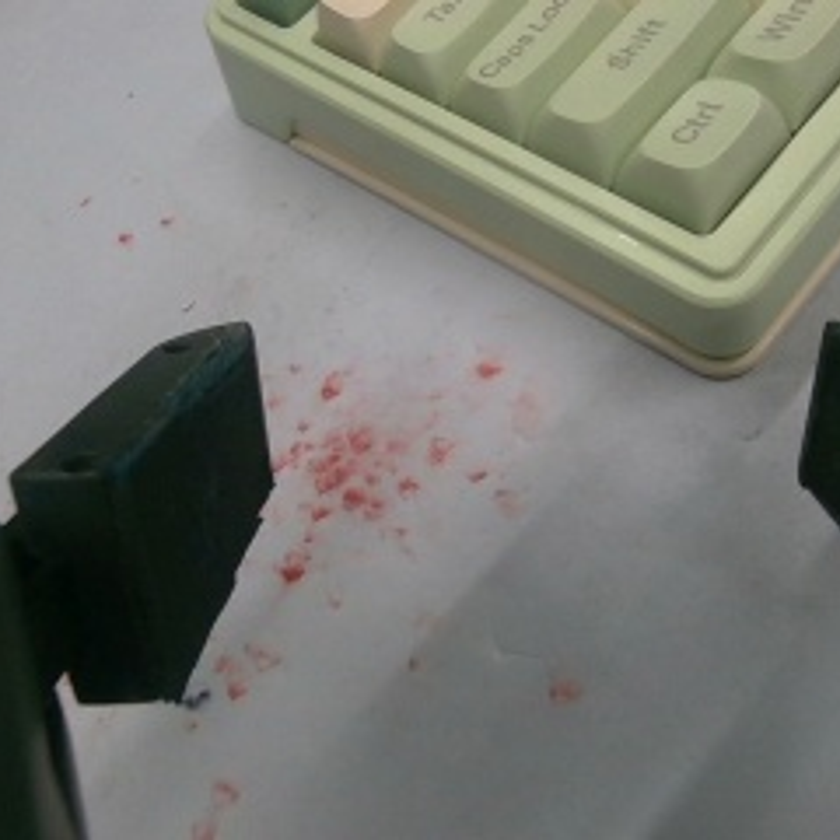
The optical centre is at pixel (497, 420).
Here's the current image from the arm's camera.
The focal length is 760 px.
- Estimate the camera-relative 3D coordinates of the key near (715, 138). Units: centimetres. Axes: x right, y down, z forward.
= 3.2, -4.2, 11.1
